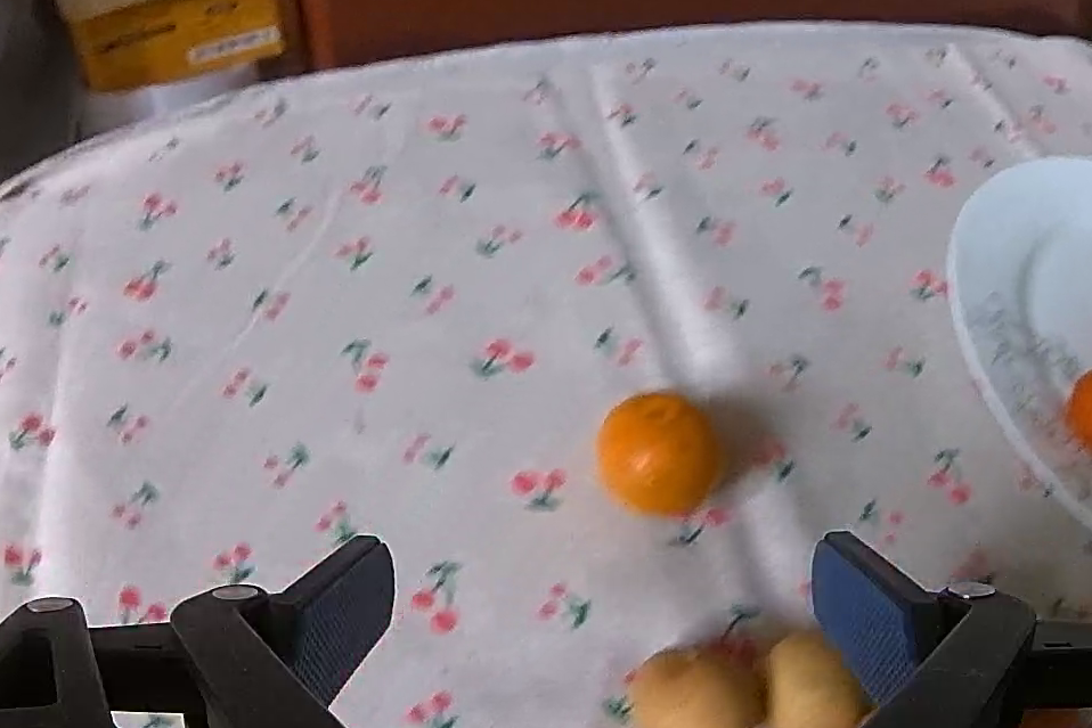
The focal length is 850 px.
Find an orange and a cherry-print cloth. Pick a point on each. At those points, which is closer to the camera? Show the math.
Orange: pixel (658, 443), depth ≈ 21.3 cm
Cherry-print cloth: pixel (239, 335), depth ≈ 25.2 cm
Depths: 21.3 < 25.2
Closer: orange
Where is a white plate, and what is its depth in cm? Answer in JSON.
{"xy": [1062, 248], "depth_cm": 30.2}
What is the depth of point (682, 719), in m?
0.17
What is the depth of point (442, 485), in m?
0.23
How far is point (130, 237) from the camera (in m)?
0.27
